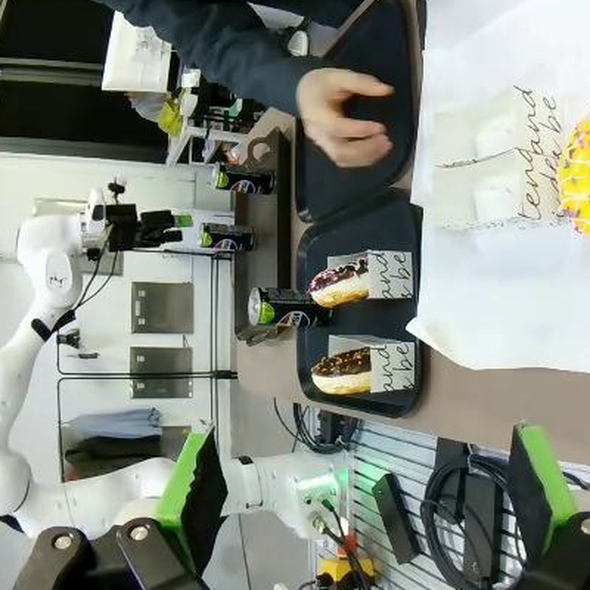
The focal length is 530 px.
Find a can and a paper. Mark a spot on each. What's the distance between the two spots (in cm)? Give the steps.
Can: at (235, 179), depth ~ 96.5 cm
Paper: at (556, 9), depth ~ 38.5 cm
Gap in the image plane ~ 38.9 cm
Depth gap = 96.5 - 38.5 = 58.0 cm
Total distance = sqrt(gap in the image plane**2 + depth gap**2) = sqrt(38.9**2 + 58.0**2) = 69.8 cm
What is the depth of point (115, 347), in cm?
445.7
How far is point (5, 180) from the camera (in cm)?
407.1
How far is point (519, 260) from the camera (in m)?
0.429
